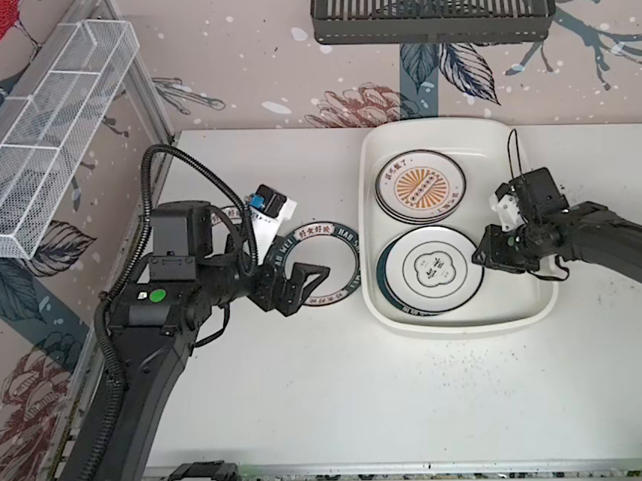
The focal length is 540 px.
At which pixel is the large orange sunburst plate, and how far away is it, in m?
(414, 187), 1.105 m
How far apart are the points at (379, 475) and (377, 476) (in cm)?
0.4
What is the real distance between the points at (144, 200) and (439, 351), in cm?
54.0
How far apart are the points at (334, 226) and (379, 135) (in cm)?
20.7
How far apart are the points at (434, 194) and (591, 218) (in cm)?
43.4
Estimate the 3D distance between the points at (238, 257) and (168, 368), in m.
0.180
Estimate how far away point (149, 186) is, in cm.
59.4
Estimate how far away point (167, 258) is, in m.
0.585
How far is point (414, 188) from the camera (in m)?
1.103
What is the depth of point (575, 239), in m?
0.697
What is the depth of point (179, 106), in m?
1.227
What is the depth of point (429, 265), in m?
0.993
